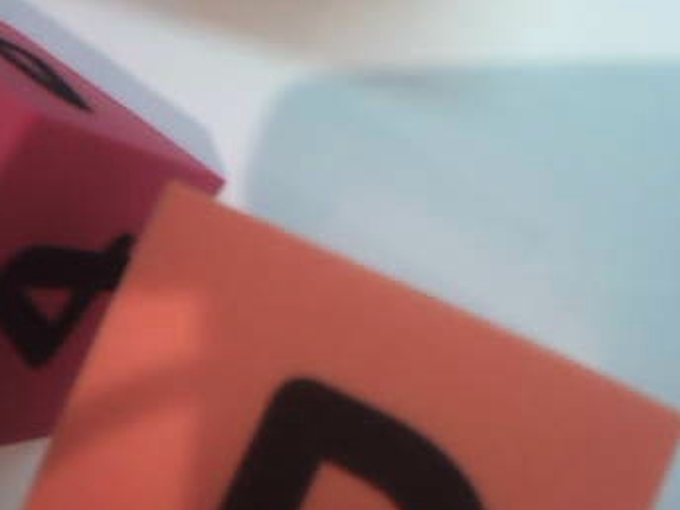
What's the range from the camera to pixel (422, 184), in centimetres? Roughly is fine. approximately 14 cm
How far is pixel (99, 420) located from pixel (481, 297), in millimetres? approximately 66 mm
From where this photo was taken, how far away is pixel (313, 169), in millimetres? approximately 142 mm
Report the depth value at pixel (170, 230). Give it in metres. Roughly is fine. approximately 0.08 m
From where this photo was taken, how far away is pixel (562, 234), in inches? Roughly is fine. approximately 5 in
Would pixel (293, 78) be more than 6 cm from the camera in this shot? yes
